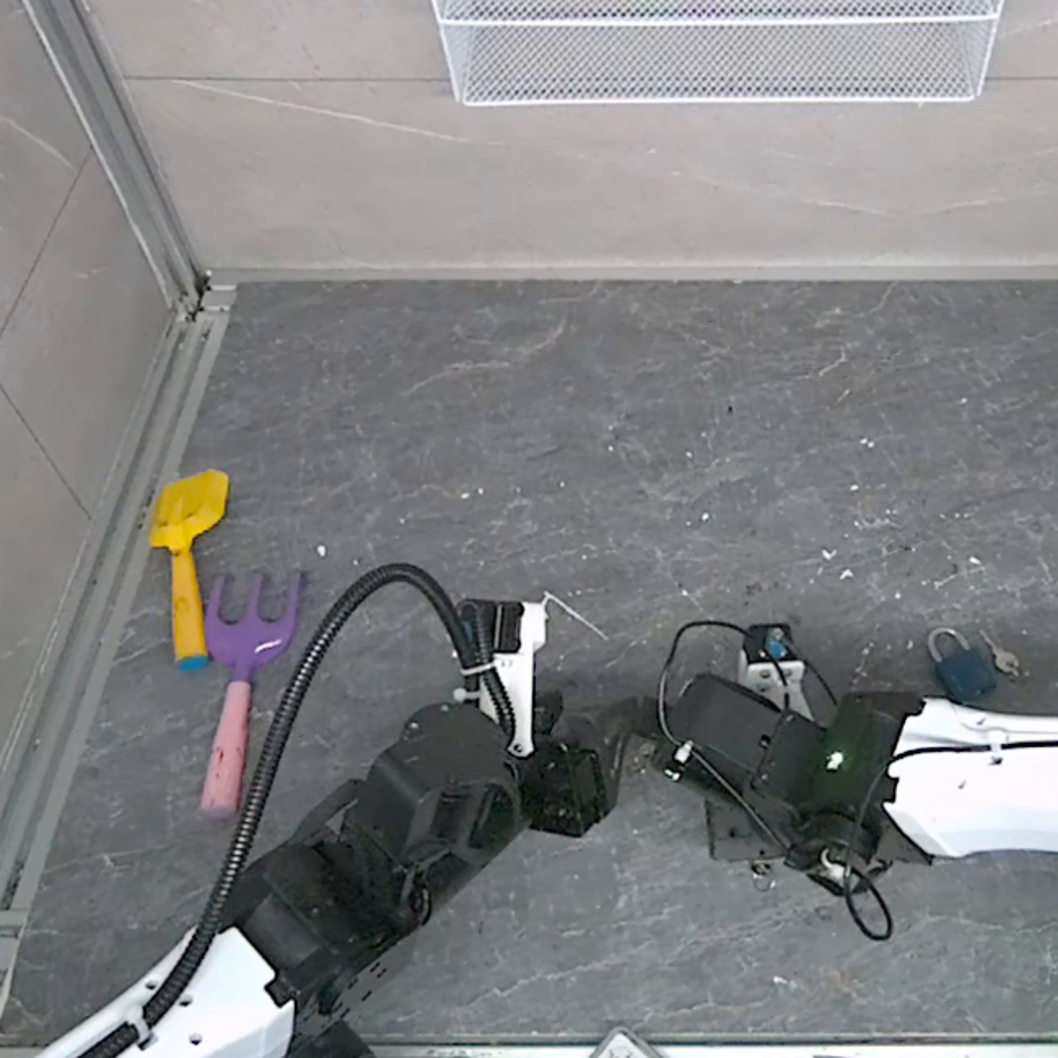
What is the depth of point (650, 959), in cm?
81.6
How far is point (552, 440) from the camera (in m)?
1.099
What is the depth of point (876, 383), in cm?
114.6
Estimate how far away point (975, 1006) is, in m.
0.800
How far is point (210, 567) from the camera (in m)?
1.014
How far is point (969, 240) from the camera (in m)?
1.240
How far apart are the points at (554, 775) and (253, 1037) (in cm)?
21.5
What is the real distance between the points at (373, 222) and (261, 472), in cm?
29.6
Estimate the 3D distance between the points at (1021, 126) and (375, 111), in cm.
61.1
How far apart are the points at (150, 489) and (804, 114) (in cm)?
70.1
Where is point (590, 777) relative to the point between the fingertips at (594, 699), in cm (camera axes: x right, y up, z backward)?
0.5, -2.4, 8.9
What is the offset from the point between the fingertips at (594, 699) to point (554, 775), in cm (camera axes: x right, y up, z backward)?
-1.5, -1.8, 10.4
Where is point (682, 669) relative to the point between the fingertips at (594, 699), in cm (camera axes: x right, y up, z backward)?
5.8, -1.5, -14.4
